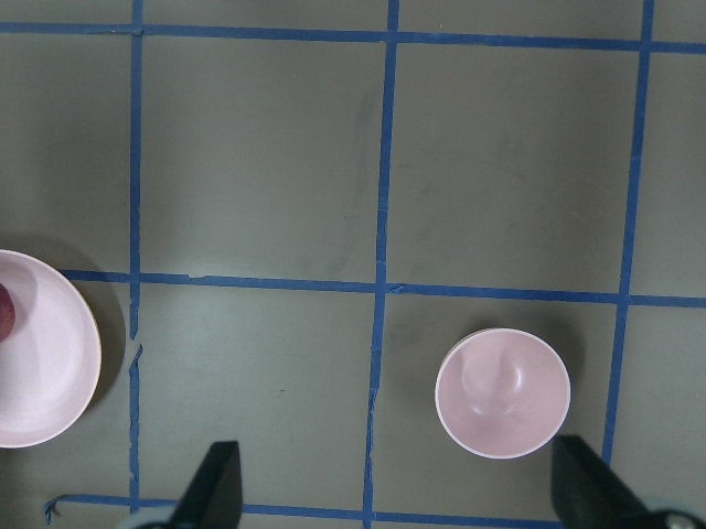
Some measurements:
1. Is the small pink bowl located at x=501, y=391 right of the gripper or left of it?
right
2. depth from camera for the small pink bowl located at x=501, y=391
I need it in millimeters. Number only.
510
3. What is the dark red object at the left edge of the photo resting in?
A pink dish
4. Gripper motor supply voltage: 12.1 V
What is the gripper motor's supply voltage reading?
12.1 V
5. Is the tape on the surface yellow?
No, the tape is blue.
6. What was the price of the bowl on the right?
The photo can't show what the bowl cost.
